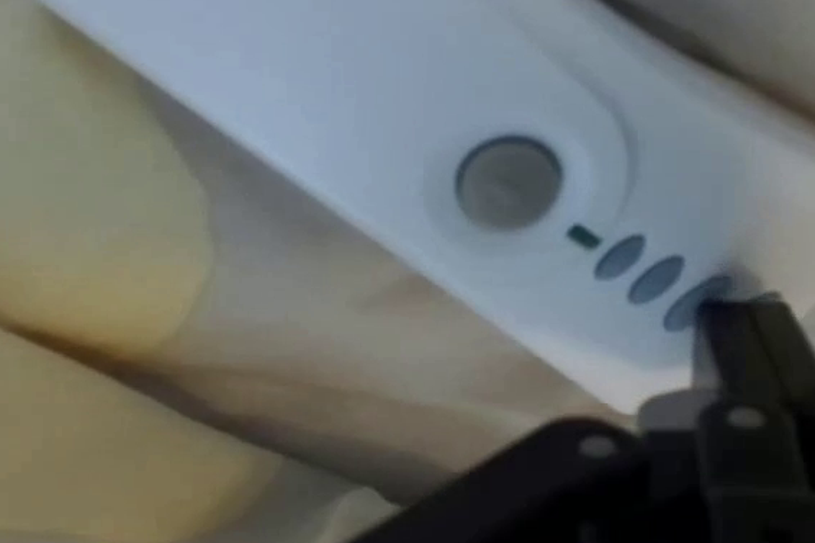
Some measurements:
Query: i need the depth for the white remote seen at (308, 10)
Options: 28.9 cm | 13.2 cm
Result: 13.2 cm
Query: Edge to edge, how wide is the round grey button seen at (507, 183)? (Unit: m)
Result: 0.015 m
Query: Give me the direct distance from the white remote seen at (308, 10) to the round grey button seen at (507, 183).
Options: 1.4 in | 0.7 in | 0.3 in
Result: 1.4 in
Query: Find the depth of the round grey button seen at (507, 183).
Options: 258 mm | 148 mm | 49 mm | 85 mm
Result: 148 mm
